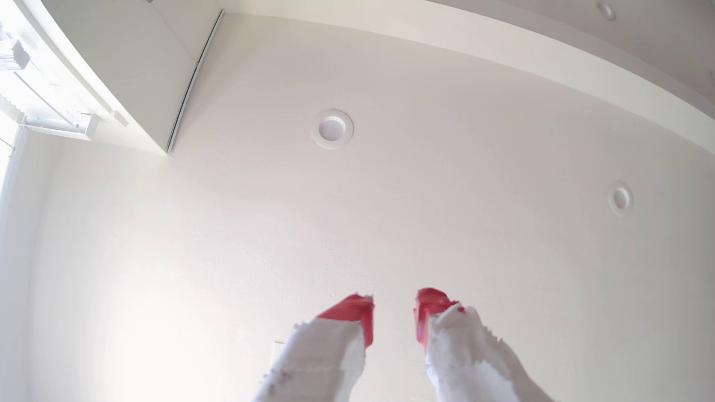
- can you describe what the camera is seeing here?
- the camera is pointed up at a pale ceiling with a few round recessed fixtures in it. two gripper fingers stick up from the bottom edge, and there's a white cabinet-like panel and a bright area over on the left. nothing is being held.
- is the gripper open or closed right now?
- open, with a gap between the fingers
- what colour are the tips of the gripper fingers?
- red
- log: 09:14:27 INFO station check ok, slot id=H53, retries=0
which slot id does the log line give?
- H53
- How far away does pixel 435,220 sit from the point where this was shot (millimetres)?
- 1083 mm
